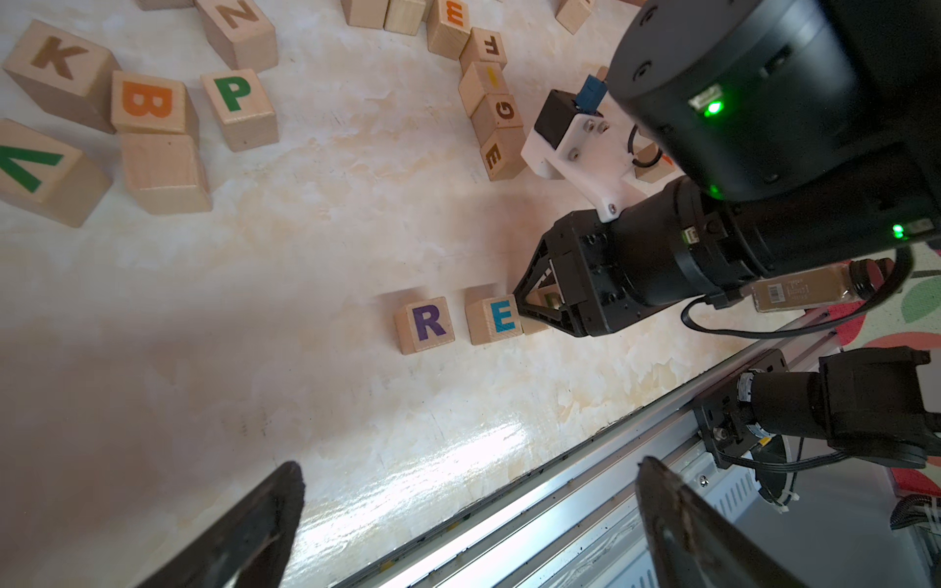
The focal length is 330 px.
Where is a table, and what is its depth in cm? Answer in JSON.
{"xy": [306, 244], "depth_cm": 21.9}
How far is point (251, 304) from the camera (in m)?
0.199
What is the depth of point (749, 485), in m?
0.365
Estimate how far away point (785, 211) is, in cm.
12.6
